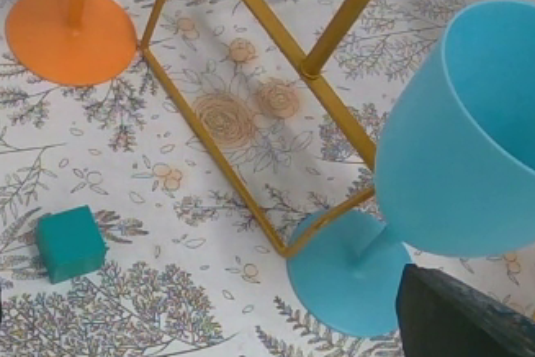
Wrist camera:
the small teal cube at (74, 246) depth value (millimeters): 323
